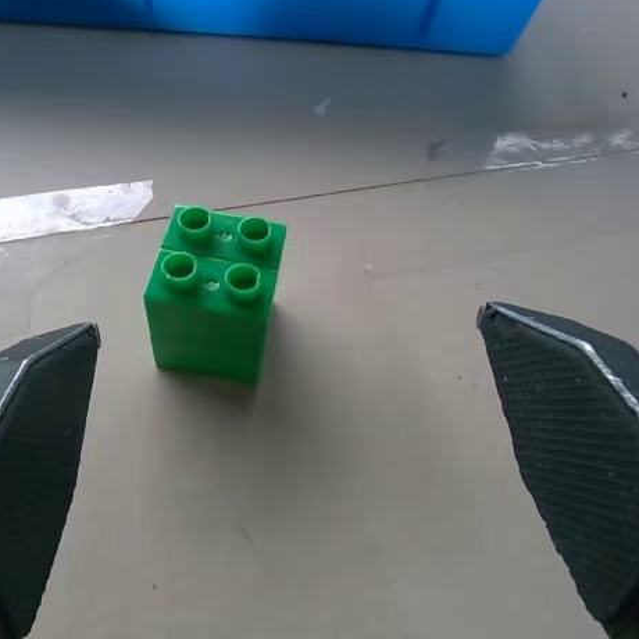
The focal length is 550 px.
Before I do anything, I need to know how wide the green cube at [214, 293] is. Answer in centimetres. -> Roughly 2.8 centimetres.
What's the biggest dimension of the green cube at [214, 293], in centimetres? -> Roughly 4.4 centimetres.
